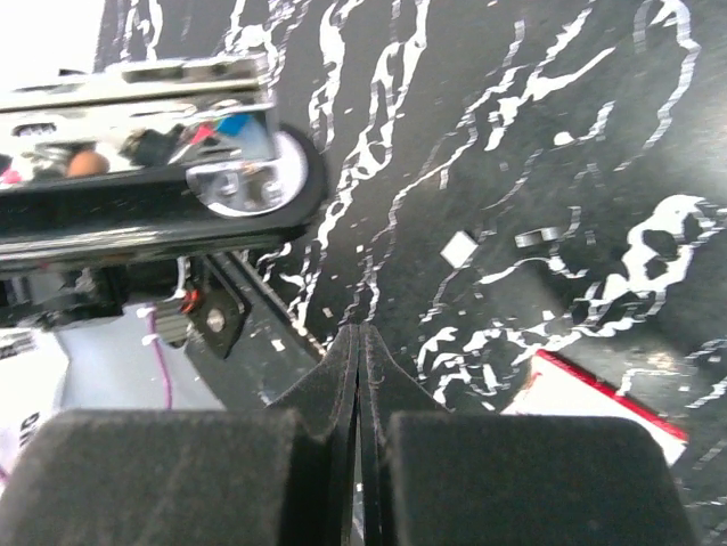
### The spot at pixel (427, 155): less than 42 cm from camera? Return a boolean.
true

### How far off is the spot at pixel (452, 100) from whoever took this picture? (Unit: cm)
23.5 cm

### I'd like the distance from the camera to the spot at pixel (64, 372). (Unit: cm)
67.4 cm

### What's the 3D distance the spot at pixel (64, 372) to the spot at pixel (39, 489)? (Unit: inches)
31.1 in

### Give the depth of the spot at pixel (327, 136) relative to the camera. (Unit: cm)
29.2 cm

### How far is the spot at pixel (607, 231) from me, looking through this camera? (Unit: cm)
19.7 cm

